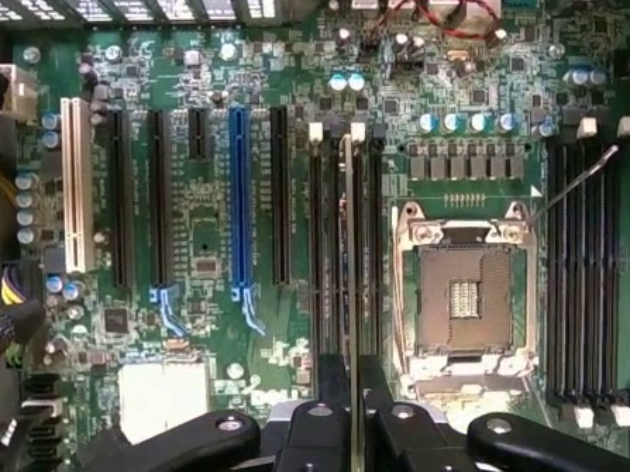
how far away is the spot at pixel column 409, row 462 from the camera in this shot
From the lens, the spot at pixel column 409, row 462 is about 9.3 cm away.

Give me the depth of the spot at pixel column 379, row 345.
The distance from the camera to the spot at pixel column 379, row 345 is 29.0 cm.

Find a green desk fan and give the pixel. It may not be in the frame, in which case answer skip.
skip

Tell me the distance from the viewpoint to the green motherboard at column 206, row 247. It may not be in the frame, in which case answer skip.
The picture puts the green motherboard at column 206, row 247 at a depth of 28.7 cm.

